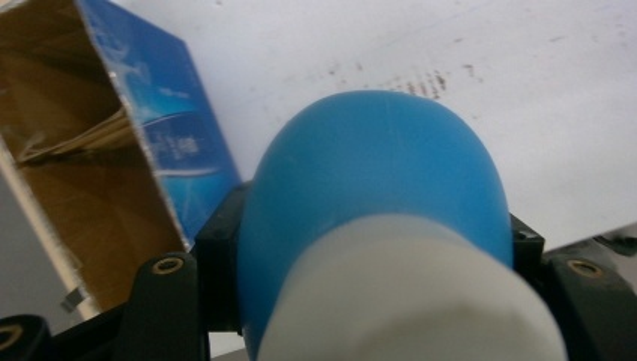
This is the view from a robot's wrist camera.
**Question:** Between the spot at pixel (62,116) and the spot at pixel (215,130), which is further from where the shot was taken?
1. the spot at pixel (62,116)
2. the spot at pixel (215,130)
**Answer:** 2

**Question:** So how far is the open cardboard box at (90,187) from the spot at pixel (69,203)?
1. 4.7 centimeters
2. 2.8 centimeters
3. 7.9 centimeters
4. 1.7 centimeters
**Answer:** 2

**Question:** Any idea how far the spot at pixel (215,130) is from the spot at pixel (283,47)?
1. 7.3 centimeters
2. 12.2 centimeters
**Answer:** 2

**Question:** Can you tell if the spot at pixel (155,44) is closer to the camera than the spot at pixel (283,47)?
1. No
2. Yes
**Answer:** 2

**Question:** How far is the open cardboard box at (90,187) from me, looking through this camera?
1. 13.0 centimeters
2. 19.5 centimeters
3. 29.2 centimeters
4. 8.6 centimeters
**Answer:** 3

